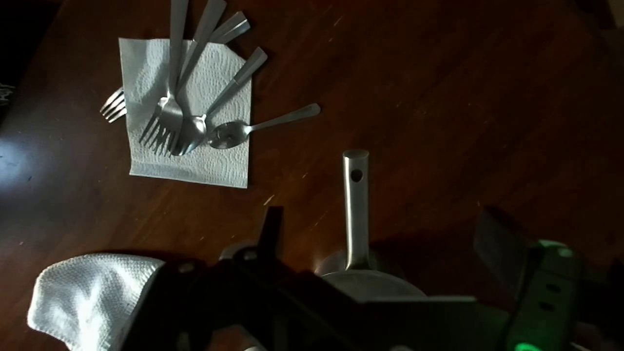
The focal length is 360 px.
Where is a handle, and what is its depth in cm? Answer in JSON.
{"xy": [306, 112], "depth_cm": 41.6}
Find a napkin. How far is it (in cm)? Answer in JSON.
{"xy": [208, 166], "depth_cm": 44.9}
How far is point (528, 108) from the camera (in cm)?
39.8
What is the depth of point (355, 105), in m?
0.410
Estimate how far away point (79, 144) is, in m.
0.451
